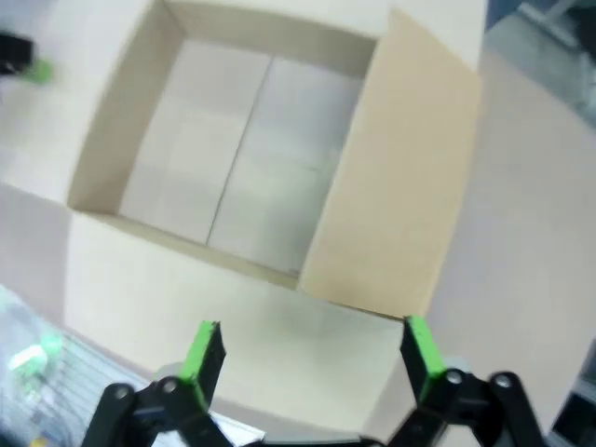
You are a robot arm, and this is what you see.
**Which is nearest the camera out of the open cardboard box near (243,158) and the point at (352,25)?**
the point at (352,25)

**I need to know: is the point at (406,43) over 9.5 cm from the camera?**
yes

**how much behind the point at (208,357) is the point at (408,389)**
25.2 cm

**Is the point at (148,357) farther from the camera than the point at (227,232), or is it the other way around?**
the point at (227,232)

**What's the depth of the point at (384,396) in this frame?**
37.7 cm

